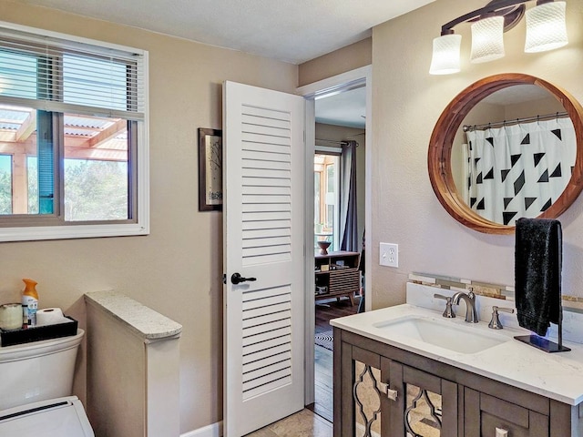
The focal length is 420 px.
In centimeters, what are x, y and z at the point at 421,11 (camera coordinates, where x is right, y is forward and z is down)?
(63, 202, -100)

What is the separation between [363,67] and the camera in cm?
242

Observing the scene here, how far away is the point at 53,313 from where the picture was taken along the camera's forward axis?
187cm

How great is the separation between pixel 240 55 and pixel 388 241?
4.88 ft

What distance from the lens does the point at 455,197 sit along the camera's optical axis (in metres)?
1.94

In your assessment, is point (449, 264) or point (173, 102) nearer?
point (449, 264)

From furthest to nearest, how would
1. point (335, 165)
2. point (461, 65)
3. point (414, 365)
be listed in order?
point (335, 165) → point (461, 65) → point (414, 365)

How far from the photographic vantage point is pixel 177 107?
241 cm

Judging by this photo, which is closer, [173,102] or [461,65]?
[461,65]

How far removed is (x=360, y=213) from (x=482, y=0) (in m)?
4.63

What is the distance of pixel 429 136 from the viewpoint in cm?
202

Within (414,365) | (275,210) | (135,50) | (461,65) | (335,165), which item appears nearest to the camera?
(414,365)

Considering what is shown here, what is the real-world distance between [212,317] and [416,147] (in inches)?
60.9

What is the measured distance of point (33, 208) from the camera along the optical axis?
2.03 metres

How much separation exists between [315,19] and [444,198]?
1.11m

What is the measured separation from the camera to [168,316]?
7.92 feet

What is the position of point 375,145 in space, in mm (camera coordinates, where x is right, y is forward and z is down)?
(461, 2293, -401)

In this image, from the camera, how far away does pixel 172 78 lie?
2.39m

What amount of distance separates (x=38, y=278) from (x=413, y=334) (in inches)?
69.9

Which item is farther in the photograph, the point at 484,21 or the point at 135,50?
the point at 135,50

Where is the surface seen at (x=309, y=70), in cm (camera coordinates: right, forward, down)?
(12, 283, -100)

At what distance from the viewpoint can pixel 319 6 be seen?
199 centimetres

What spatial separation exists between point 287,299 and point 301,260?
0.27 m
